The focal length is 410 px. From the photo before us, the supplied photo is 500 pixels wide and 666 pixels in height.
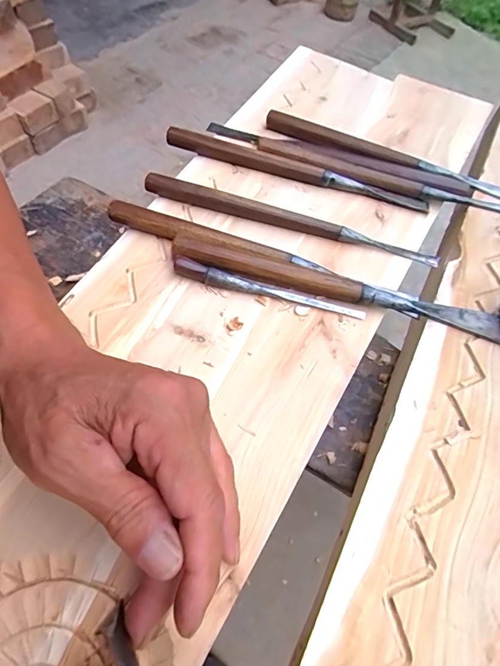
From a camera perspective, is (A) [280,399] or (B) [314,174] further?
(B) [314,174]

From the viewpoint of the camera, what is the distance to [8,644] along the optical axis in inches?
7.49

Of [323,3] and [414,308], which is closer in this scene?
[414,308]

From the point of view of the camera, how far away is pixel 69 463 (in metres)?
0.16

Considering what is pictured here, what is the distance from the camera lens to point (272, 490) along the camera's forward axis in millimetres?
237

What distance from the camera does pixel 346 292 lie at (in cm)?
30.5

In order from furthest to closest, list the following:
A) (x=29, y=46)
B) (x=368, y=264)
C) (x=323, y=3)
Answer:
(x=323, y=3)
(x=29, y=46)
(x=368, y=264)

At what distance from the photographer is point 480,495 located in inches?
9.43

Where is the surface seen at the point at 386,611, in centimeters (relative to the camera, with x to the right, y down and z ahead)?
(6.8, 14.0, 20.6)

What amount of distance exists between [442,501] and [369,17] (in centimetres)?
251.1

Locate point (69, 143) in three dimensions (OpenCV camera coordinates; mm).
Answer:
(-607, -639, 1386)

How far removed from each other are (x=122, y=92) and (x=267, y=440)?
1.66 metres

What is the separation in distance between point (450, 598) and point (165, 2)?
97.71 inches

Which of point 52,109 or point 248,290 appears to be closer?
point 248,290

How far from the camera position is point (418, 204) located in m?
0.39

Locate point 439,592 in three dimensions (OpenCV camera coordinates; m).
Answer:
(0.097, 0.133, 0.212)

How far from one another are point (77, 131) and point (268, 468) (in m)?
1.51

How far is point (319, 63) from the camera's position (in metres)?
0.53

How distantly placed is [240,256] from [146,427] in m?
0.18

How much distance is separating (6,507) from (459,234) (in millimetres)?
386

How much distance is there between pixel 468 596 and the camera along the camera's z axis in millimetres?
211

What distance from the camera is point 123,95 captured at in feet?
4.97

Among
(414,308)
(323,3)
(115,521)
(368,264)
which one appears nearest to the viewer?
(115,521)
